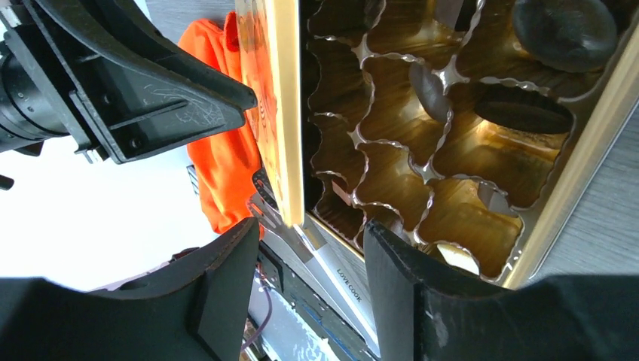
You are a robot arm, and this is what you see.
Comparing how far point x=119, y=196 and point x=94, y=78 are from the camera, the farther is point x=119, y=196.
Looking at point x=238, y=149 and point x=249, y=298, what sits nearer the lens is point x=249, y=298.
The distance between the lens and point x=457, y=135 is 14.8 centimetres.
